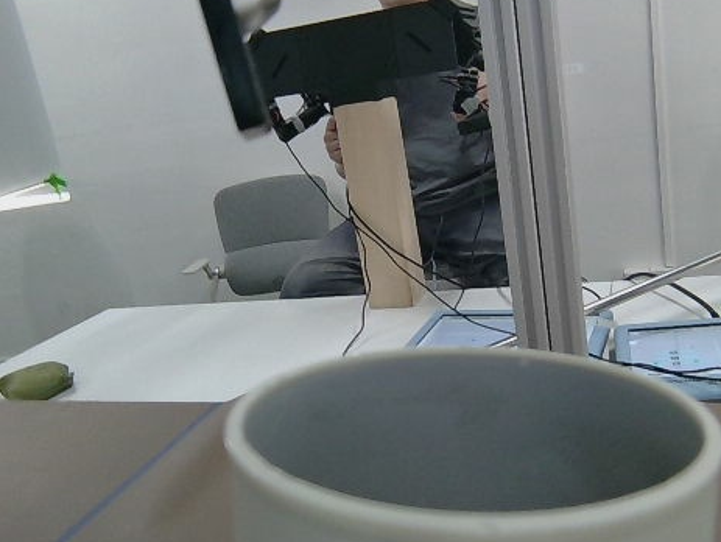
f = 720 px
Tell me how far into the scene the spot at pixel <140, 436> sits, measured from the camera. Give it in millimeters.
799 mm
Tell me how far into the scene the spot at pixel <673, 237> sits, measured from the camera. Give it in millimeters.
2423 mm
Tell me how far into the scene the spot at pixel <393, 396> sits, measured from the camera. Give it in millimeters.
169 mm
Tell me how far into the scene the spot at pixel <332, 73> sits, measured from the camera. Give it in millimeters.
1313 mm
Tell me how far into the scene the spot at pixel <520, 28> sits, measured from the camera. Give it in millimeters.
578 mm
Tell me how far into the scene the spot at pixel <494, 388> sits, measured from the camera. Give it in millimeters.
173 mm
